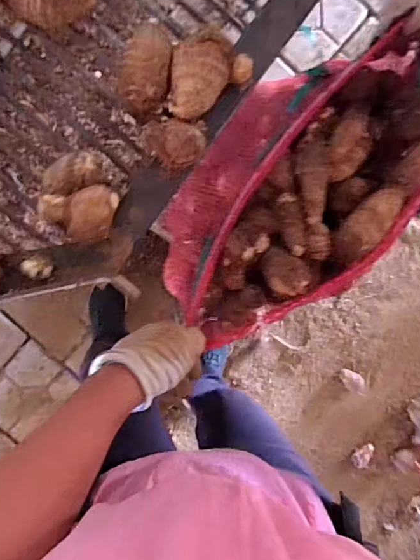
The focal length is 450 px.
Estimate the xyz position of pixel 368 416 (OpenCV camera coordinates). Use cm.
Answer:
(47.5, 41.0, 136.5)

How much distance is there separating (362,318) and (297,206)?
910 mm

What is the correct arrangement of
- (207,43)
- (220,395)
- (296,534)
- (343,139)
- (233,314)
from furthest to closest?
(220,395) → (233,314) → (343,139) → (207,43) → (296,534)

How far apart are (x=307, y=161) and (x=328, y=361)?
92.9 centimetres

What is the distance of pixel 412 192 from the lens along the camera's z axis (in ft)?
1.669

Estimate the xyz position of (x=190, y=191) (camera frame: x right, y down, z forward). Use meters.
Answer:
(-0.027, -0.118, 0.593)

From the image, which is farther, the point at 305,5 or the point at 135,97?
the point at 305,5

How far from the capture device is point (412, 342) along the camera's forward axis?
1379mm

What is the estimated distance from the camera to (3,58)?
1.242ft

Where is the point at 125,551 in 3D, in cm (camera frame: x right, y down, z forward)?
(-5.0, 16.0, 26.0)

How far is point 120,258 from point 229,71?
0.186 meters

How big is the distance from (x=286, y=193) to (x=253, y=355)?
831 mm

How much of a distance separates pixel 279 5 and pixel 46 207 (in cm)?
26.5

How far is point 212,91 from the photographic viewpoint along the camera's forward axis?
1.203 feet

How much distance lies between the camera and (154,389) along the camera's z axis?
0.409m

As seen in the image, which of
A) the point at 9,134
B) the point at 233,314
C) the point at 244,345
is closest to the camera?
the point at 9,134

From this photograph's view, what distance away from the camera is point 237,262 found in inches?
19.80

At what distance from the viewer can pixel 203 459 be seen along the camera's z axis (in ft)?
1.486

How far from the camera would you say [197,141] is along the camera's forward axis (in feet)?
1.198

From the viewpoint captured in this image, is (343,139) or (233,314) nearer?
(343,139)

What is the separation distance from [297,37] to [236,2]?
0.973m

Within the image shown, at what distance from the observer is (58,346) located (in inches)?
48.28

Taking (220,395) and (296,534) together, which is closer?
(296,534)
